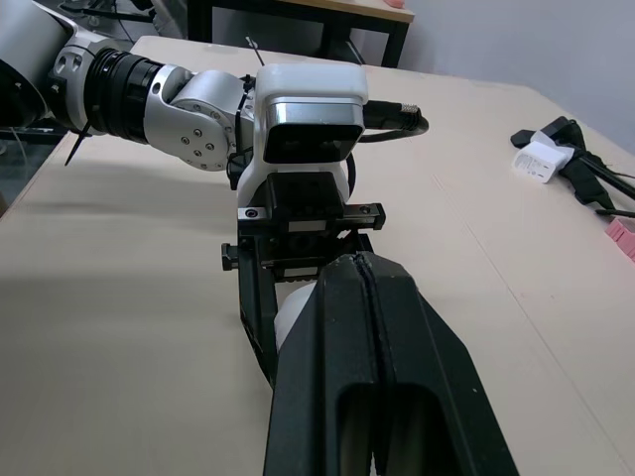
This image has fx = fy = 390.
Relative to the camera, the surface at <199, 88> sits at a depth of 24.9 cm.
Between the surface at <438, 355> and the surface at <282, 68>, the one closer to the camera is the surface at <438, 355>.
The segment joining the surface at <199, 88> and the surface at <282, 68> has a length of 12.4 cm.
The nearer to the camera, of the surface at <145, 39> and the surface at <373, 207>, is the surface at <373, 207>.
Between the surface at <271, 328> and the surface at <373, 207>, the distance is 8.2 cm.
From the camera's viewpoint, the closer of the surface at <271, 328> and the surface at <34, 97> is the surface at <271, 328>.
